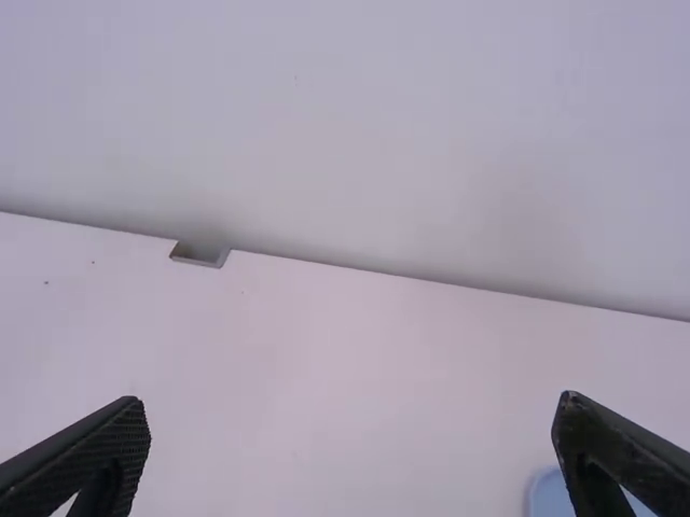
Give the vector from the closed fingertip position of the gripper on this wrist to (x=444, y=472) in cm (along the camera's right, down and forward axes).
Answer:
(7.9, 13.4, 24.4)

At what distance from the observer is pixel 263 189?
45.5 cm

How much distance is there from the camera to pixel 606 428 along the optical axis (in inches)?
2.97

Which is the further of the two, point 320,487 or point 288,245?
point 288,245

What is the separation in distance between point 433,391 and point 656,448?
33.4 centimetres

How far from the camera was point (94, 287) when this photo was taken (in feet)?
1.479

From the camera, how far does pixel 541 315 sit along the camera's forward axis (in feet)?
1.478

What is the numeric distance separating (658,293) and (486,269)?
184 mm

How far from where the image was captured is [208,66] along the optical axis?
1.218ft

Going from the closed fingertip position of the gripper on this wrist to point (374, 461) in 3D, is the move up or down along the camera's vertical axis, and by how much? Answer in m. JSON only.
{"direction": "down", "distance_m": 0.127}

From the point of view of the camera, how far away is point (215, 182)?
18.17 inches

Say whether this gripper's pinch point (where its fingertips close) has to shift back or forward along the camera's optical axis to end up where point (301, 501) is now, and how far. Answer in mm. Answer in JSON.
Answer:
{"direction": "forward", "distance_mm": 226}

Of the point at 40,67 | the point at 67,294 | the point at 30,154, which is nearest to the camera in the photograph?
the point at 40,67

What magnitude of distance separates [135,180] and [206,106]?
145 millimetres

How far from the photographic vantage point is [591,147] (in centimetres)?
35.9

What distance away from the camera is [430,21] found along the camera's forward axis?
12.42 inches

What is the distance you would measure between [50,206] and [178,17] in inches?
12.99

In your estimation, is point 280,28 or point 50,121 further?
point 50,121

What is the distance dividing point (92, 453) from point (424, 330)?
0.379 meters

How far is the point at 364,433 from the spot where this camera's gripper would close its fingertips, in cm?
28.6

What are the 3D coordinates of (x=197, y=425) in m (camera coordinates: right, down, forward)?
(-0.126, 0.138, 0.356)

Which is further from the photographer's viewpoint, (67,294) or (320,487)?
(67,294)

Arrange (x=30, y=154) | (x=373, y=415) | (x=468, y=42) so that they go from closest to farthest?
1. (x=468, y=42)
2. (x=373, y=415)
3. (x=30, y=154)

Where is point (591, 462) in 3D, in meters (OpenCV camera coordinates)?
(0.047, 0.038, 0.081)

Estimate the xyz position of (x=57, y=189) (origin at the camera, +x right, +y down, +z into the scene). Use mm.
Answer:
(-352, -91, 510)

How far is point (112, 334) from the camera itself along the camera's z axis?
412mm

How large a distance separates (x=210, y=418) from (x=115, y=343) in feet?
0.422
